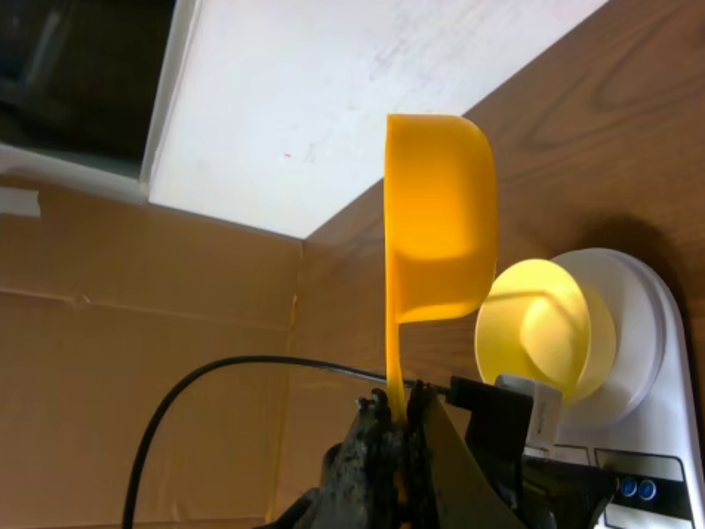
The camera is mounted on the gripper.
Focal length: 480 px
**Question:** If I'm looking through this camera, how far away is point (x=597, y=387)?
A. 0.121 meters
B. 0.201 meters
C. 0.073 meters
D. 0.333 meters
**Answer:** D

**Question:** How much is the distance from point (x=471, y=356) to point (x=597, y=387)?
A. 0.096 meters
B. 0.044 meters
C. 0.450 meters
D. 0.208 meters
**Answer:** D

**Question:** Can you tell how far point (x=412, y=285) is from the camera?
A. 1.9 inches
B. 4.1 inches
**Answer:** B

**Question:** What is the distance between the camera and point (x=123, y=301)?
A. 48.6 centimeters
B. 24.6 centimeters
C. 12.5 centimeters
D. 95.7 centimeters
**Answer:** D

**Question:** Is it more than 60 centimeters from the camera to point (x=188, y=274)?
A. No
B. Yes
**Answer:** B

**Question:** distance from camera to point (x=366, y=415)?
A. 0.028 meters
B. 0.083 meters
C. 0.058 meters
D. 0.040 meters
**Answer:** B

